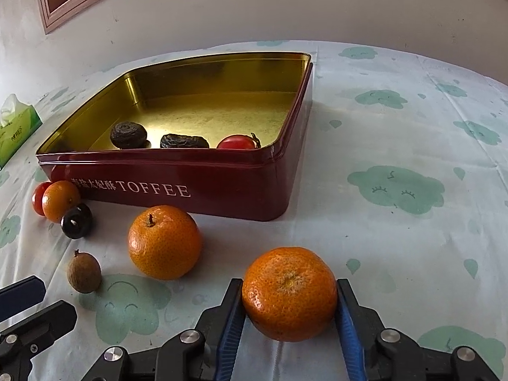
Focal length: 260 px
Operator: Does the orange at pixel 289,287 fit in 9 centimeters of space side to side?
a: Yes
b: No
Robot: a
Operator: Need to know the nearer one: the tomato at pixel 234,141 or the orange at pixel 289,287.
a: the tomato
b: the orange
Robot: b
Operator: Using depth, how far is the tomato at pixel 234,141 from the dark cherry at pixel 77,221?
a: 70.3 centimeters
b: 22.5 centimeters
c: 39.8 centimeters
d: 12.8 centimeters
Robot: d
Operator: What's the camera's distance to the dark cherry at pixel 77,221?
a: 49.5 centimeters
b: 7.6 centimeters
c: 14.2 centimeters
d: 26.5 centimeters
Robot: c
